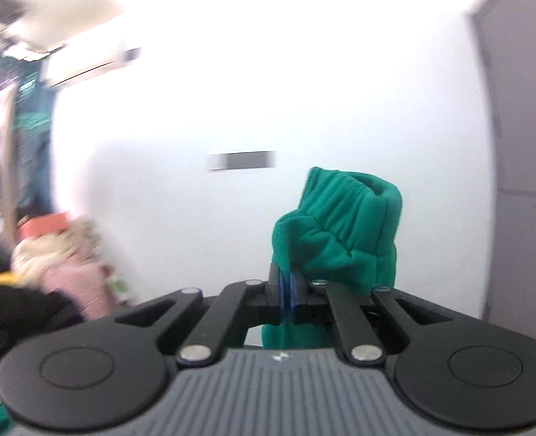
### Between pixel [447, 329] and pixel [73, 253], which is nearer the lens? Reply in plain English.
That would be pixel [447, 329].

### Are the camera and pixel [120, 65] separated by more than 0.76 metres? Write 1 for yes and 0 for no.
1

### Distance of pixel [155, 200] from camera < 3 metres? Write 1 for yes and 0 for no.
1

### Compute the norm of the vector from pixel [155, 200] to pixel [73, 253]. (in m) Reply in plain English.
Looks like 0.70 metres.

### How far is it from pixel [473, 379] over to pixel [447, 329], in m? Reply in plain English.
Around 0.02 metres.

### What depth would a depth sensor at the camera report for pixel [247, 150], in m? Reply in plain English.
Estimated at 1.63 metres.

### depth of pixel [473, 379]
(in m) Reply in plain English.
Looks like 0.04 metres.

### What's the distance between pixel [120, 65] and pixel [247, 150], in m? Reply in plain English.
Estimated: 1.14 metres.

